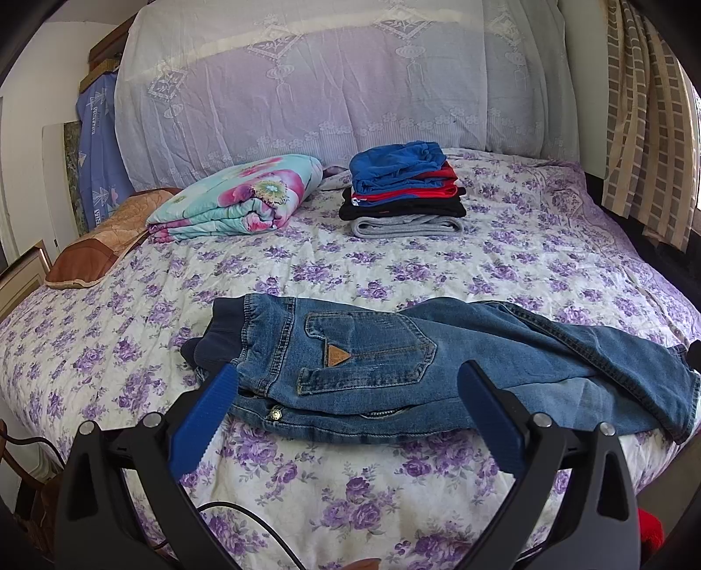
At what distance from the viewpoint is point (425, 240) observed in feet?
1.671

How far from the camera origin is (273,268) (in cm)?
43.5

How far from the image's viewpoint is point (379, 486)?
0.156 m

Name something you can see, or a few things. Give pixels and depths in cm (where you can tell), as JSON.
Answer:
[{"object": "bed", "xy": [438, 272], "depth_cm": 40.9}, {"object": "folded floral blanket", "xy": [236, 197], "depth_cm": 55.6}, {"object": "brown pillow", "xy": [96, 245]}]

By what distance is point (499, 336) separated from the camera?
25.3 cm

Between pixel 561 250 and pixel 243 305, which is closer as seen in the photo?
pixel 243 305

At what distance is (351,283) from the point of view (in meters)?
0.403

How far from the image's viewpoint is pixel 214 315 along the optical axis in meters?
0.267

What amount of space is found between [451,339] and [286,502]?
21.1cm

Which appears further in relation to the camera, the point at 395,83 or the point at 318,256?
the point at 395,83

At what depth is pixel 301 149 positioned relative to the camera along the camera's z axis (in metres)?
0.844

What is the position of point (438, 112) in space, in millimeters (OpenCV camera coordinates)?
(296, -571, 701)

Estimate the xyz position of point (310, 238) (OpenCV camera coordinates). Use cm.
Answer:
(-7.5, -10.4, 54.7)

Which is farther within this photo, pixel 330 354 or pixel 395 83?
pixel 395 83

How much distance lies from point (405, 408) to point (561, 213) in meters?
0.842

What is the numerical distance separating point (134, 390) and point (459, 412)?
321mm

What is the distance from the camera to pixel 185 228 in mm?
597

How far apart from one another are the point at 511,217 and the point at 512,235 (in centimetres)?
16.2
